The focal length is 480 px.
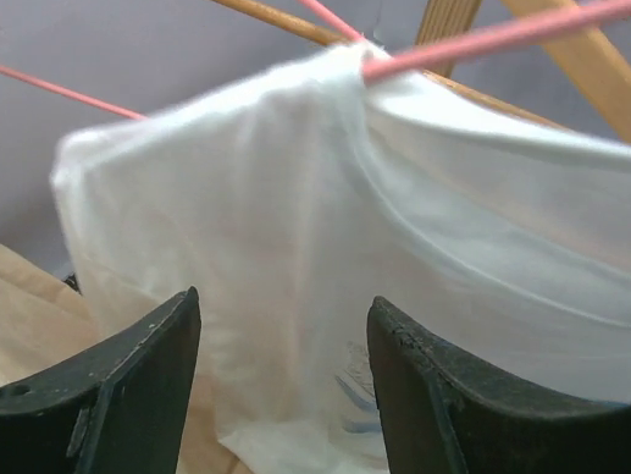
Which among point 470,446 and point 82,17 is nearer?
point 470,446

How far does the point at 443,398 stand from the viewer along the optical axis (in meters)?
0.078

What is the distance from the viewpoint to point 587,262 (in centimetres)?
15.9

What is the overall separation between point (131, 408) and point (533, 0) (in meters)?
0.230

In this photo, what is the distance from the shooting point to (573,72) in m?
0.234

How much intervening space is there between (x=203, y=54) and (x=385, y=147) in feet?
1.732

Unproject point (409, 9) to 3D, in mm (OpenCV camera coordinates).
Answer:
(155, -377, 804)

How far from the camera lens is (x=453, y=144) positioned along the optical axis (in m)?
0.144

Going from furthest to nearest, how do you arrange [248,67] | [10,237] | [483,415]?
[248,67] → [10,237] → [483,415]

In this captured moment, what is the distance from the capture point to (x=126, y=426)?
0.265ft

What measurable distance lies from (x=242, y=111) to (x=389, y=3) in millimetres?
780

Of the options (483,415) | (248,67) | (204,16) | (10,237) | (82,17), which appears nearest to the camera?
(483,415)

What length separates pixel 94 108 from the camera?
0.520 meters

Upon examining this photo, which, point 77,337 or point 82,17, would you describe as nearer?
point 77,337

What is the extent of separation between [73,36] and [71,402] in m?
0.499

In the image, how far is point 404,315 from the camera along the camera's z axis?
0.121 meters

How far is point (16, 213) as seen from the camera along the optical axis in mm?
513

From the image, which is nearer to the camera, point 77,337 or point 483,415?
point 483,415

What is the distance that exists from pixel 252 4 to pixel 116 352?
10.40 inches

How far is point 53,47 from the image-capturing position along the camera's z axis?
0.448 metres

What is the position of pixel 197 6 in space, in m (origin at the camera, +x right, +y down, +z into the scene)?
(-0.139, -0.271, 0.556)

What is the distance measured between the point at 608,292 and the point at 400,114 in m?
0.095

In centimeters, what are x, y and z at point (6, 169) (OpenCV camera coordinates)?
(-32.1, -7.1, 47.6)
